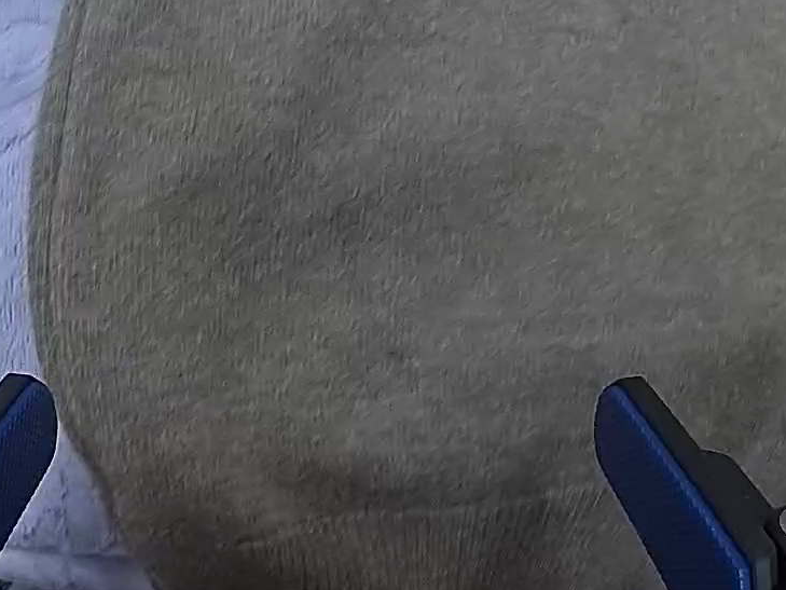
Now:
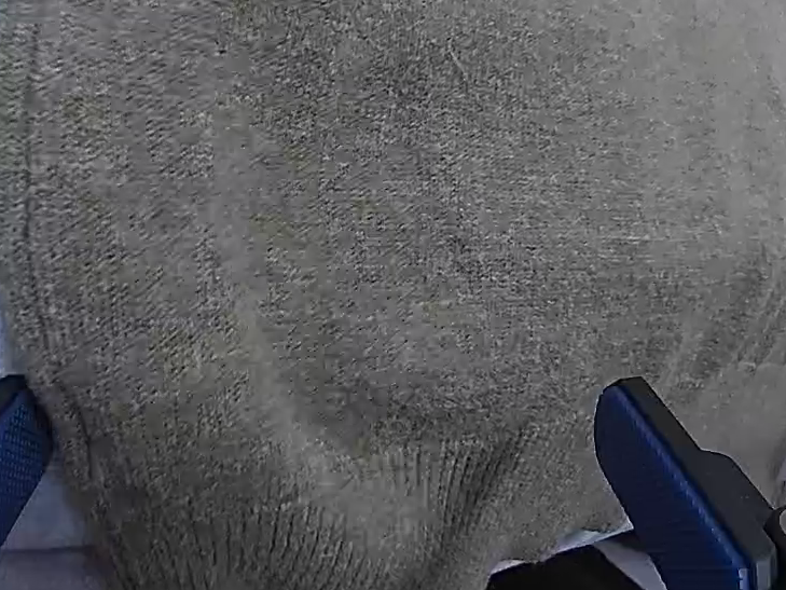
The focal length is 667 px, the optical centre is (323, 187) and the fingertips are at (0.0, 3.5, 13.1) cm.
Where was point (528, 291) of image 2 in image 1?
[485, 382]
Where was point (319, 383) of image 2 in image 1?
[276, 460]
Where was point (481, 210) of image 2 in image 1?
[415, 327]
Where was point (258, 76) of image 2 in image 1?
[212, 240]
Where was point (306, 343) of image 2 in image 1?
[264, 430]
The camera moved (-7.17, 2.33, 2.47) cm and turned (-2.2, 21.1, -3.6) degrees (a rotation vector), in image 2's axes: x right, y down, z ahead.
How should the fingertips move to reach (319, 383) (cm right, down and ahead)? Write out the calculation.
Match in image 1: (276, 460)
Lens distortion: large, but it mostly cancels out here
Without the rotation = (276, 460) rotated by (2.2, -21.1, 3.6) degrees = (-6, 445)
Shift in x = -6 - 319 = -325 px
Pixels from centre = -6 - 323 = -329 px
Depth = (focal length · move right - pixels from centre · move ahead) / shift = (667 · (-7.17) - (-329) · 2.47) / (-325) = (-4782.39 - (-812.63)) / (-325) = -3969.76 / (-325) = 12.2 cm
Right of the camera = (x - centre x) · depth / focal length = (319 - 323) · 12.2 / 667 = -0.1 cm
Down from the camera = (y - centre y) · depth / focal length = (383 - 187) · 12.2 / 667 = 3.6 cm
From the fingertips = (right, down, depth) - fingertips = (-0.1, 3.6, 12.2) - (0.0, 3.5, 13.1) = (-0.1, 0.1, -0.9) cm
Between the fingers? yes
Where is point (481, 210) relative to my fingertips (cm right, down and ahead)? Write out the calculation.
Match in image 1: (415, 327)
Lens distortion: small
Without the rotation = (415, 327) rotated by (2.2, -21.1, 3.6) degrees = (158, 300)
Shift in x = 158 - 481 = -323 px
Pixels from centre = 158 - 323 = -165 px
Depth = (focal length · move right - pixels from centre · move ahead) / shift = (667 · (-7.17) - (-165) · 2.47) / (-323) = (-4782.39 - (-407.55)) / (-323) = -4374.84 / (-323) = 13.5 cm
Right of the camera = (x - centre x) · depth / focal length = (481 - 323) · 13.5 / 667 = 3.2 cm
Down from the camera = (y - centre y) · depth / focal length = (210 - 187) · 13.5 / 667 = 0.5 cm
From the fingertips = (right, down, depth) - fingertips = (3.2, 0.5, 13.5) - (0.0, 3.5, 13.1) = (3.2, -3.0, 0.4) cm
Between the fingers? no
